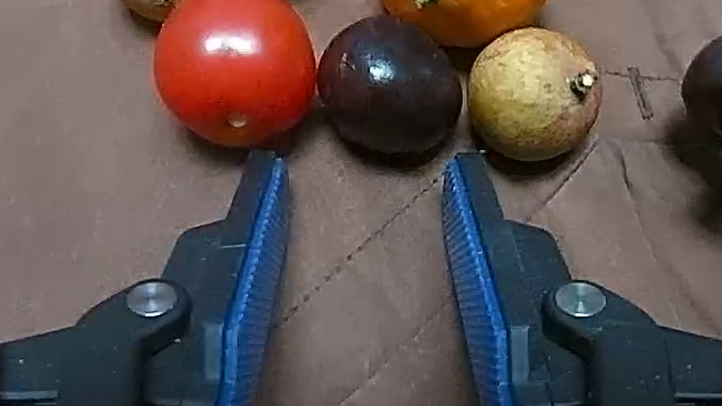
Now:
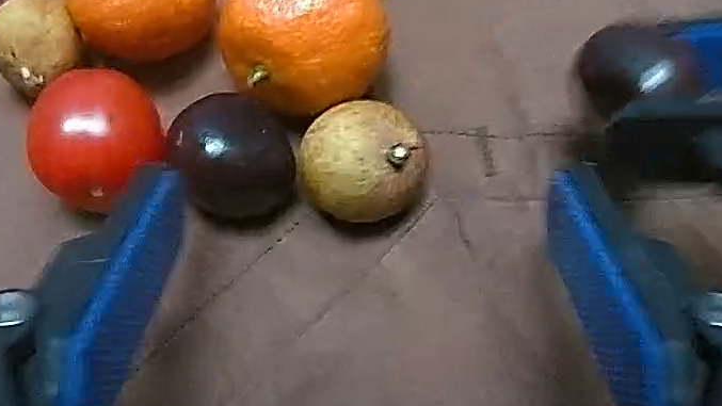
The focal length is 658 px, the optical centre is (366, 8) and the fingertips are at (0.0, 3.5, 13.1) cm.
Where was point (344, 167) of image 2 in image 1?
[530, 95]
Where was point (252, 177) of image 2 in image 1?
[418, 106]
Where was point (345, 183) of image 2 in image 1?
[528, 113]
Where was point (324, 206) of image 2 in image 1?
[497, 140]
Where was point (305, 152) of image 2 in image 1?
[482, 80]
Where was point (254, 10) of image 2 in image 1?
out of view
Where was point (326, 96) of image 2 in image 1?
[500, 21]
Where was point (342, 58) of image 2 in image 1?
out of view
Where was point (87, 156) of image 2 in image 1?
[233, 77]
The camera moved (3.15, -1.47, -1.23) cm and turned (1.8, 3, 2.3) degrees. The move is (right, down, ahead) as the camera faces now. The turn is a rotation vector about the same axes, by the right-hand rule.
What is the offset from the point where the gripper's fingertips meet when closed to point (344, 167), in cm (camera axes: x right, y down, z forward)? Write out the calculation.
Match in image 1: (530, 95)
Lens distortion: small
Corrected for the turn = (530, 95) rotated by (-1.8, -3, -2.3) degrees = (498, 109)
Parallax in x = 498 − 344 = 154 px
Pixels from centre = 498 − 366 = 132 px
Depth = (focal length × move right − pixels from centre × move ahead) ÷ parallax = (658 × 3.15 − 132 × (-1.23)) ÷ 154 = (2072.7 − (-162.36)) ÷ 154 = 2235.06 ÷ 154 = 14.5 cm
Right of the camera = (x − centre x) × depth ÷ focal length = (344 − 366) × 14.5 ÷ 658 = -0.5 cm
Down from the camera = (y − centre y) × depth ÷ focal length = (167 − 8) × 14.5 ÷ 658 = 3.5 cm
From the fingertips = (right, down, depth) − fingertips = (-0.5, 3.5, 14.5) − (0.0, 3.5, 13.1) = (-0.5, 0.0, 1.4) cm
Between the fingers? maybe
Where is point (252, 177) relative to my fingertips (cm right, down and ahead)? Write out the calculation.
Match in image 1: (418, 106)
Lens distortion: small
Corrected for the turn = (418, 106) rotated by (-1.8, -3, -2.3) degrees = (388, 125)
Parallax in x = 388 − 252 = 136 px
Pixels from centre = 388 − 366 = 22 px
Depth = (focal length × move right − pixels from centre × move ahead) ÷ parallax = (658 × 3.15 − 22 × (-1.23)) ÷ 136 = (2072.7 − (-27.06)) ÷ 136 = 2099.76 ÷ 136 = 15.4 cm
Right of the camera ≈ -2.8 cm
Down from the camera ≈ 4.1 cm
From the fingertips = (right, down, depth) − fingertips = (-2.8, 4.1, 15.4) − (0.0, 3.5, 13.1) = (-2.8, 0.6, 2.3) cm
Between the fingers? no
